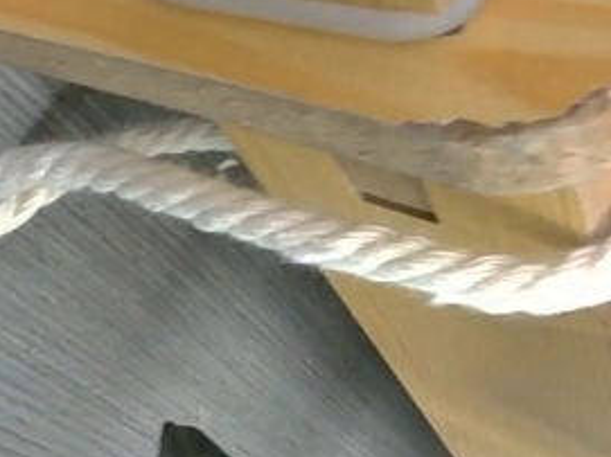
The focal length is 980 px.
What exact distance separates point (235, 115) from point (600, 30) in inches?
1.41

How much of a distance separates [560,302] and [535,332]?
3.6 cm

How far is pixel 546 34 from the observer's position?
3.63 inches

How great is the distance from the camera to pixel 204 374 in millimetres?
248

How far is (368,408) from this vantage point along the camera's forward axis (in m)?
0.334

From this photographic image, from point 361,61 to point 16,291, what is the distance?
0.110 m

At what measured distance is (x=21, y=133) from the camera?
0.175 meters

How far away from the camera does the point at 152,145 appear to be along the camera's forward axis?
0.608 feet

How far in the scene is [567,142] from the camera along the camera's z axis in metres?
0.088

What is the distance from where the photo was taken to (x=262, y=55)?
10.2 cm

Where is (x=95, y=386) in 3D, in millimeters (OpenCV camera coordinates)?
(-46, 35, 213)

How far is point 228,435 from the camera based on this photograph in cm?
26.7

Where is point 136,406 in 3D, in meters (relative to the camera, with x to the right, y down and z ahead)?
(-0.040, 0.042, 0.228)

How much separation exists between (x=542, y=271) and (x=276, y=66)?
3.8cm

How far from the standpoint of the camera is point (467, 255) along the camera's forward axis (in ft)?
0.379

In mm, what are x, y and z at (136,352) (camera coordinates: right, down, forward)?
(-39, 28, 222)
